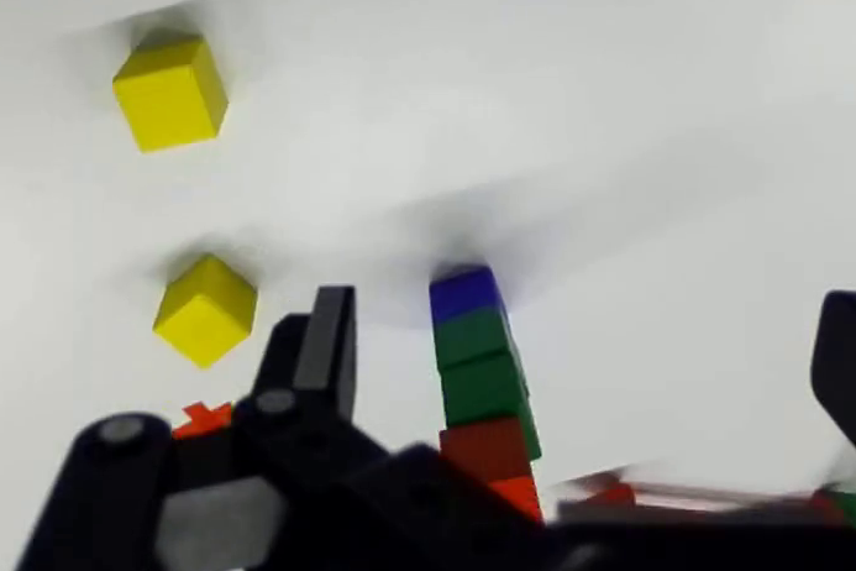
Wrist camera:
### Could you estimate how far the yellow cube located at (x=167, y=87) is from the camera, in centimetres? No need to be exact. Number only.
50

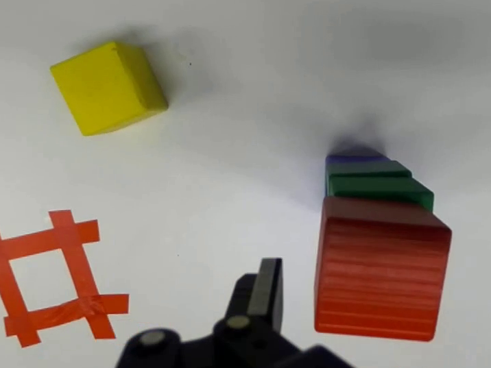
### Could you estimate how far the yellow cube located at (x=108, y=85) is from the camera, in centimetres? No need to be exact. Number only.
31

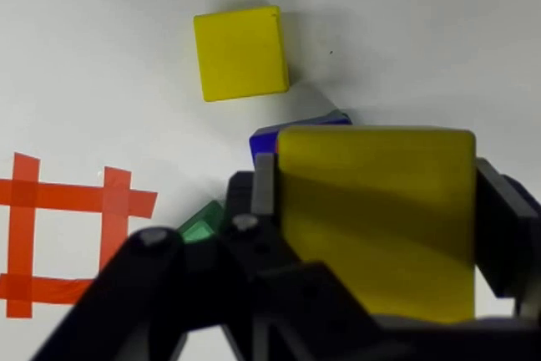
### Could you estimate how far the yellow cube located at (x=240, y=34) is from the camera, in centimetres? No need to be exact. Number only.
32

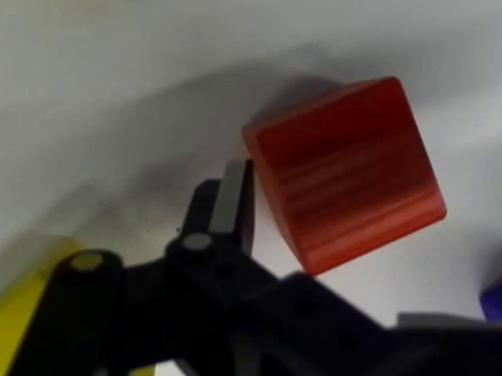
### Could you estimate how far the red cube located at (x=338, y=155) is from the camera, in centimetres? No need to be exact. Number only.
19

